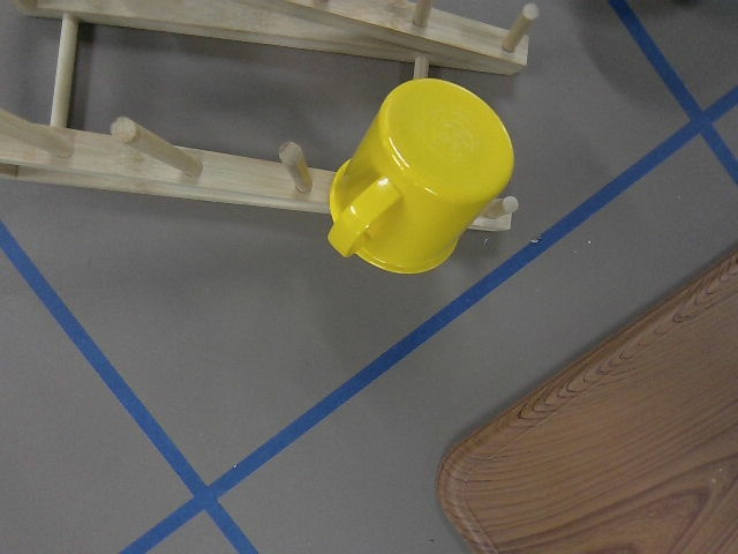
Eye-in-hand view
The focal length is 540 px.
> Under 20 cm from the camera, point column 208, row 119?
Nope
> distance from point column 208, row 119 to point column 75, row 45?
~8.9 cm
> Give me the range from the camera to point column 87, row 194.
~32.8 cm
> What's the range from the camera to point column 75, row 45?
~32.2 cm
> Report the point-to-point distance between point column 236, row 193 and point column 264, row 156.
~6.5 cm
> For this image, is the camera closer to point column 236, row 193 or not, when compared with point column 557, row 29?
Yep
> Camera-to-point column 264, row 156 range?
~33.2 cm
